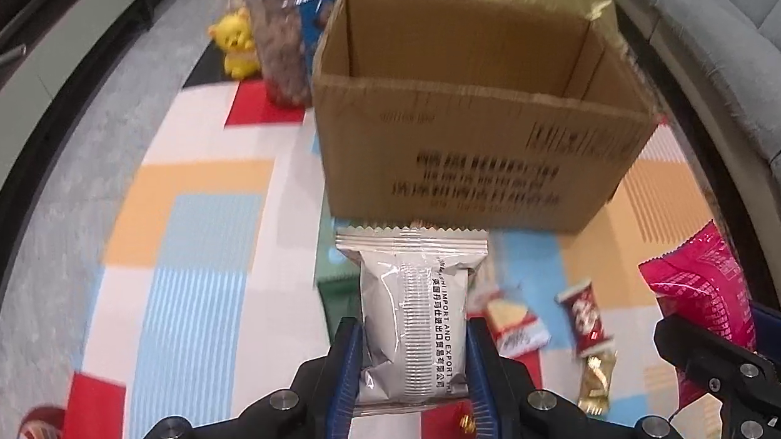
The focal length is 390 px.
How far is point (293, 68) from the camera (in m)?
0.359
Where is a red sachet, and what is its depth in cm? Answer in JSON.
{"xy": [699, 281], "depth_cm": 10.7}
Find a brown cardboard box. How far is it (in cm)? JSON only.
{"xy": [459, 112], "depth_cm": 22.1}
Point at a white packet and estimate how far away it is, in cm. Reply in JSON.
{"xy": [414, 273], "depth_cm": 11.2}
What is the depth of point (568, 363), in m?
0.285
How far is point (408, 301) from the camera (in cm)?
10.8
